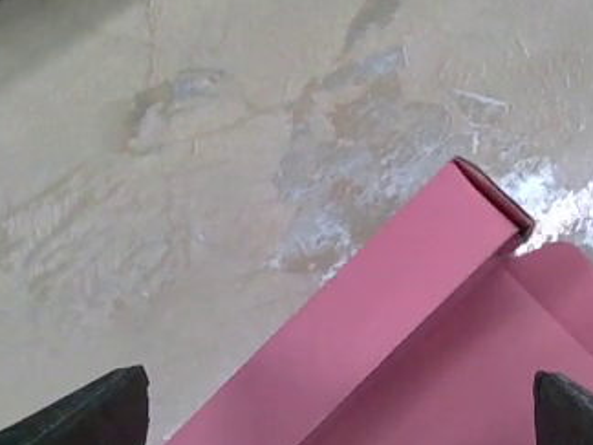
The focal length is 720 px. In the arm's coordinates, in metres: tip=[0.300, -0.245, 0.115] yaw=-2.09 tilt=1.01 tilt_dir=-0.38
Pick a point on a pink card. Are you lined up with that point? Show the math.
Pink card: at (376, 427)
Going straight down, the gripper lands at: (356, 387)
Offset right in the image ≈ -0.012 m (as if seen from straight overhead; perspective puts the point's pixel right of the landing spot)
Offset up in the image ≈ -0.015 m
Image right, in the arm's axes = (cos(yaw), sin(yaw)) = (cos(-2.09), sin(-2.09)) = (-0.496, -0.868)
Image up, in the arm's axes = (-sin(yaw), cos(yaw)) = (0.868, -0.496)
Move = offset right × image right + offset up × image up = -0.012 × (-0.496, -0.868) + (-0.015) × (0.868, -0.496) = (-0.007, 0.018) m
Goal = tip + move = (0.300, -0.245) + (-0.007, 0.018) = (0.293, -0.227) m
Distance to move = √((-0.007)² + 0.018²) = 0.019 m
Lined up (within 0.02 m)? 0.019 < 0.02, so yes
